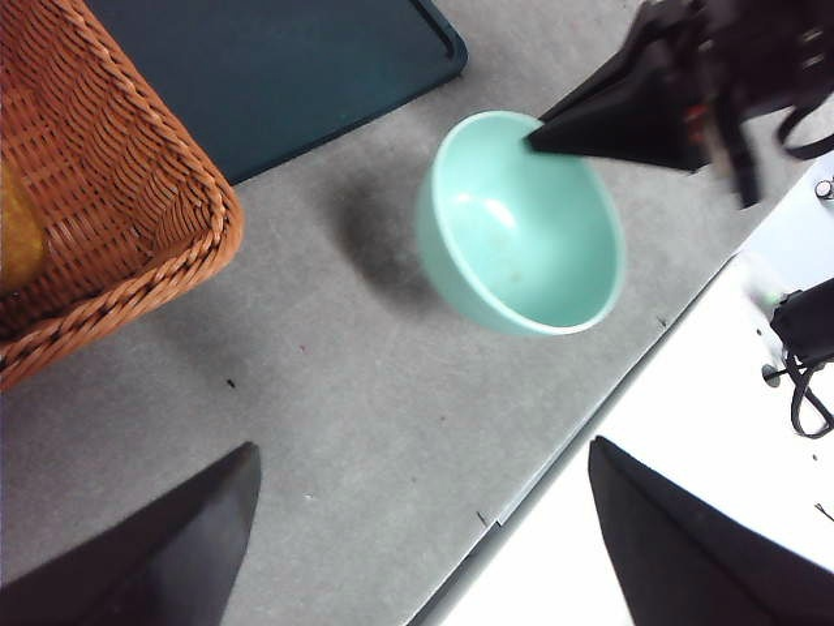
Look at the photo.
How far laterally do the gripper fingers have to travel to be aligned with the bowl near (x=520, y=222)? right: 0.058 metres
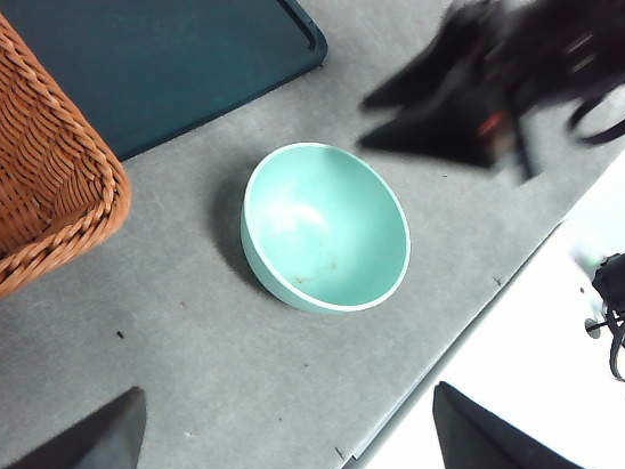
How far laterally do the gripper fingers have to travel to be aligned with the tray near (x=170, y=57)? left: 0.093 metres
